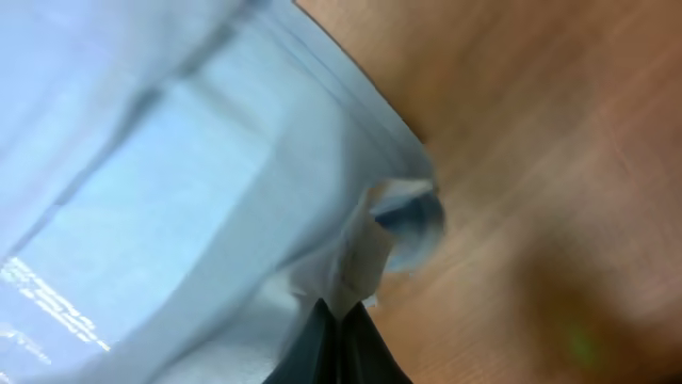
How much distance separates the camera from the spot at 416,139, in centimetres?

around 14.9 centimetres

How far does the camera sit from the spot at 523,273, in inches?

around 6.4 inches

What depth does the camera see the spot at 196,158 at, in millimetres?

around 172 millimetres

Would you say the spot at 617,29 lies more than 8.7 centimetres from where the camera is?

yes

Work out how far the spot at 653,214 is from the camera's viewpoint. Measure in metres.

around 0.141 metres

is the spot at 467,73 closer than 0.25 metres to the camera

yes

